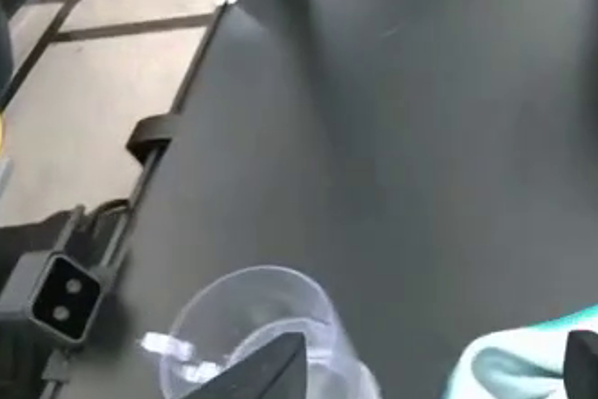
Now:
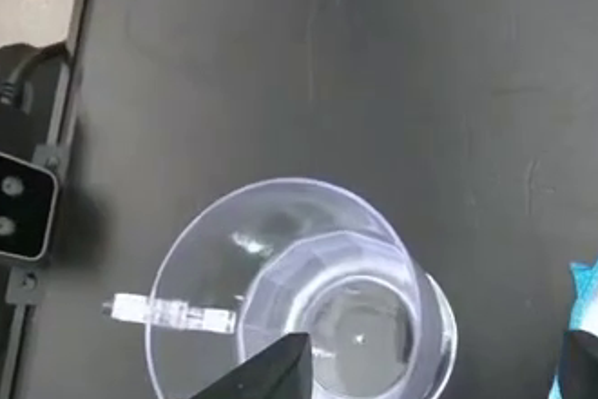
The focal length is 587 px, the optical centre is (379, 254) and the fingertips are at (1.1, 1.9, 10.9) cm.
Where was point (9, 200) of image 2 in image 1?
[69, 295]
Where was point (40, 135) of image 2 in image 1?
[97, 258]
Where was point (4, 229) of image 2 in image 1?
[61, 315]
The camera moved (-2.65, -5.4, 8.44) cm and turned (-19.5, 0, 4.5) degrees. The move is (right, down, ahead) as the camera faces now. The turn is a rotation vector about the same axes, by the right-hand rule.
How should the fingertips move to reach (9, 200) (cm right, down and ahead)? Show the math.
Same point in image 1: (69, 295)
Lens distortion: small
With the camera's turn undone = (69, 295) rotated by (19.5, 0, -4.5) degrees = (57, 117)
Parallax in y = 117 - 200 = -83 px
Pixels from centre = 117 - 254 = -137 px
Depth = (focal length · move down - pixels from centre · move ahead) / parallax = (587 · (-5.4) - (-137) · 8.44) / (-83) = (-3169.8 - (-1156.28)) / (-83) = -2013.52 / (-83) = 24.3 cm
Right of the camera ≈ -15.5 cm
Down from the camera ≈ -2.3 cm
From the fingertips = (right, down, depth) - fingertips = (-15.5, -2.3, 24.3) - (1.1, 1.9, 10.9) = (-16.6, -4.2, 13.4) cm
Between the fingers? no
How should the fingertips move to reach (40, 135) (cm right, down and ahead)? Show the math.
Same point in image 1: (97, 258)
Lens distortion: small
With the camera's turn undone = (97, 258) rotated by (19.5, 0, -4.5) degrees = (76, 75)
Parallax in y = 75 - 135 = -60 px
Pixels from centre = 75 - 254 = -179 px
Depth = (focal length · move down - pixels from centre · move ahead) / parallax = (587 · (-5.4) - (-179) · 8.44) / (-60) = (-3169.8 - (-1510.76)) / (-60) = -1659.04 / (-60) = 27.7 cm
Right of the camera ≈ -16.2 cm
Down from the camera ≈ -5.7 cm
From the fingertips = (right, down, depth) - fingertips = (-16.2, -5.7, 27.7) - (1.1, 1.9, 10.9) = (-17.3, -7.6, 16.8) cm
Between the fingers? no
